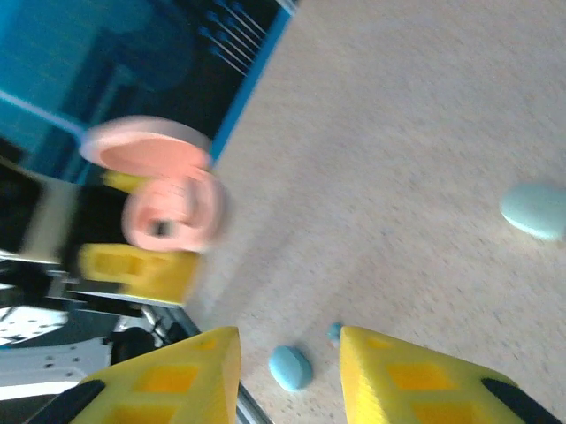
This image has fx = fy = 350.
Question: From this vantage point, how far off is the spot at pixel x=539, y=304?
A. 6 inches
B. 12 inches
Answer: B

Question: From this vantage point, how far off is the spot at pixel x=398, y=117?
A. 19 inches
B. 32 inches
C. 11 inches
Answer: A

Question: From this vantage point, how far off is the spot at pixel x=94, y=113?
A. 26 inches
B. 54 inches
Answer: A

